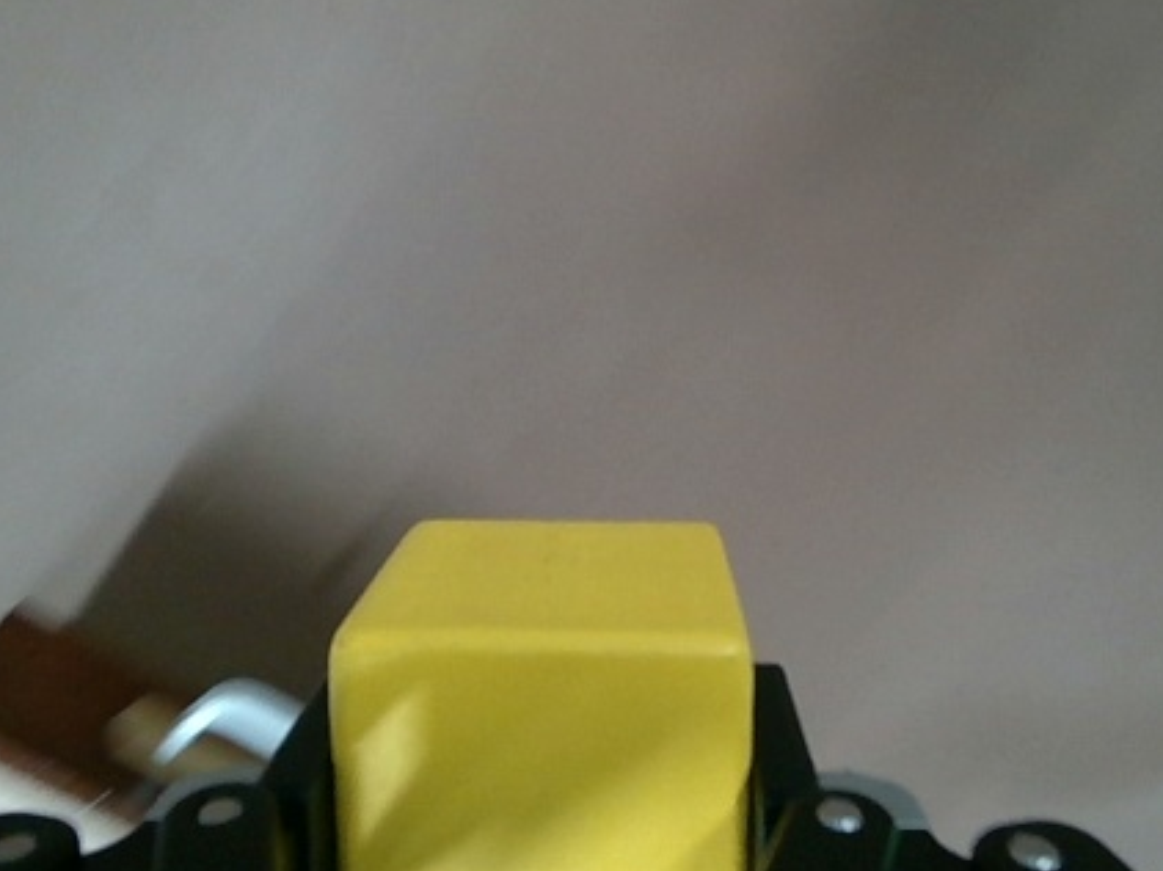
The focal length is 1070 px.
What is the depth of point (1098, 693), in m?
0.618
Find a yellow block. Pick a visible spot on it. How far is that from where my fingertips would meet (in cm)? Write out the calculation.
Where the fingertips would meet: at (565, 723), depth ~ 16.4 cm
Yellow block: at (538, 682), depth ~ 12.2 cm
Ahead = object depth - fingertip depth = 12.2 - 16.4 = -4.2 cm
Right of the fingertips ~ 0.0 cm
Down from the fingertips ~ -2.0 cm
Distance = sqrt(ahead**2 + right**2 + down**2) = sqrt((-4.2)**2 + 0.0**2 + (-2.0)**2) = 4.7 cm
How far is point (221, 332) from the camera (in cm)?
51.4
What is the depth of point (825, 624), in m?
0.588
